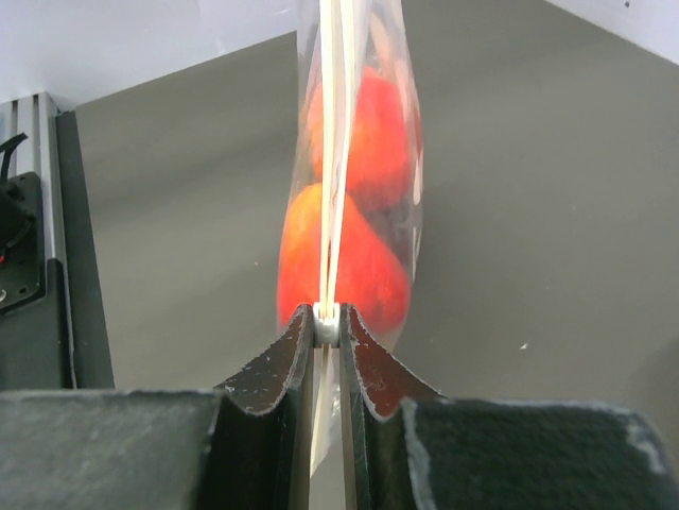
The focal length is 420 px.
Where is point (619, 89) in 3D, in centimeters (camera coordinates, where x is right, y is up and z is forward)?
(33.0, 19.9, 48.5)

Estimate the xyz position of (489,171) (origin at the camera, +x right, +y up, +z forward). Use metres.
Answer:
(0.156, 0.090, 0.430)

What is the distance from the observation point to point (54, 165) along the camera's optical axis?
522 mm

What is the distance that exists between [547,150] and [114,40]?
24.74 inches

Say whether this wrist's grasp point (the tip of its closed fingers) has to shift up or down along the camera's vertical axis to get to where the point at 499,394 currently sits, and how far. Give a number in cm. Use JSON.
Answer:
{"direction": "down", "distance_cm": 7.8}

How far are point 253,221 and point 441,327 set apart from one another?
0.703 feet

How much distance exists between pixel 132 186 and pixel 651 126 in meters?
0.580

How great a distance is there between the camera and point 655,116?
0.451 meters

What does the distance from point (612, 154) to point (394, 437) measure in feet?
1.625

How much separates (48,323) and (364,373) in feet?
1.289

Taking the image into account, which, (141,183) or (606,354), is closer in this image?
(606,354)

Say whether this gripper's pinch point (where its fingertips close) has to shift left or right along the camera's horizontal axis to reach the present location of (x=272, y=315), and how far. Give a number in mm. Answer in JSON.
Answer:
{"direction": "left", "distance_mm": 54}

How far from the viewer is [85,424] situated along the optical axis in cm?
3.3

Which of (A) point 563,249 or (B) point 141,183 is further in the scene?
(B) point 141,183

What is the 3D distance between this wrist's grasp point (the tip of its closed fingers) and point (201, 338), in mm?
237

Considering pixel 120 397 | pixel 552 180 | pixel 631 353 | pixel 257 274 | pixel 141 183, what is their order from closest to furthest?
pixel 120 397 → pixel 631 353 → pixel 257 274 → pixel 552 180 → pixel 141 183

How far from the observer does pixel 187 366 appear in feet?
1.109

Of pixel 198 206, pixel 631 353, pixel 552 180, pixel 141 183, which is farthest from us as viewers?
pixel 141 183

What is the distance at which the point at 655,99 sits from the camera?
1.534 ft

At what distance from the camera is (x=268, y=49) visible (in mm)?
630

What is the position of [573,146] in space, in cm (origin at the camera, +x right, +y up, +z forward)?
(24.9, 11.9, 43.8)

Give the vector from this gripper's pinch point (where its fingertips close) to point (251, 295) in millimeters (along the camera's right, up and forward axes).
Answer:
(-74, -13, 222)

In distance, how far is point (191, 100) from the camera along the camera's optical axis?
22.41 inches

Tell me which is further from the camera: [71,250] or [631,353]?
[71,250]

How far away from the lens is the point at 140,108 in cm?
57.0

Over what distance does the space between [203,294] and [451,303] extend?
0.219 meters

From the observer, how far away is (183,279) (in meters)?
0.390
